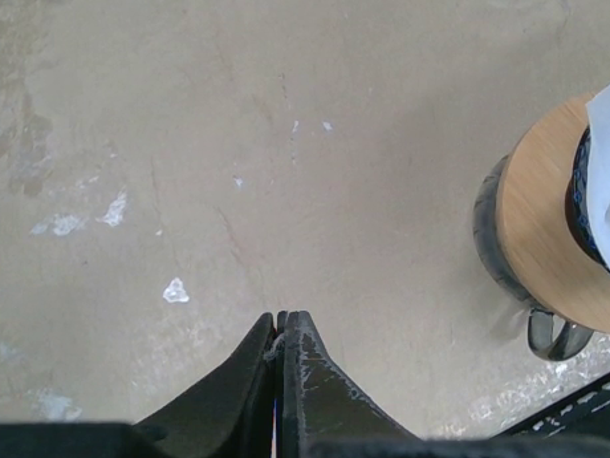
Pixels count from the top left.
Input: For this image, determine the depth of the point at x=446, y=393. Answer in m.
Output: 0.365 metres
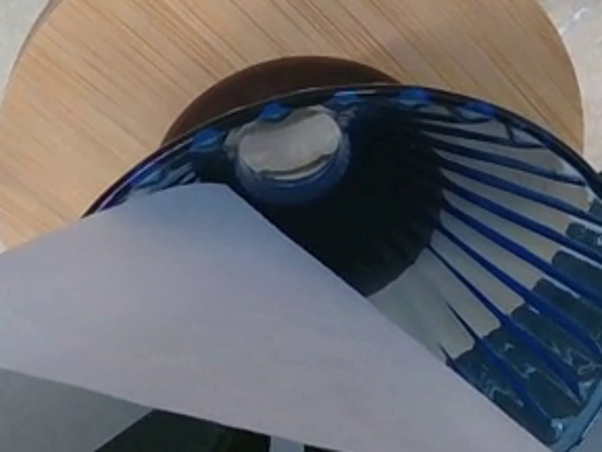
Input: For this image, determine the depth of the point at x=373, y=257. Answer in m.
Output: 0.195 metres
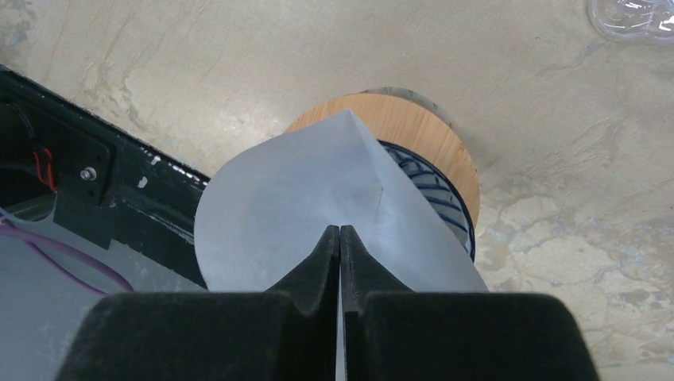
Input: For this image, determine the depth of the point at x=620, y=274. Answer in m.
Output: 0.287 metres
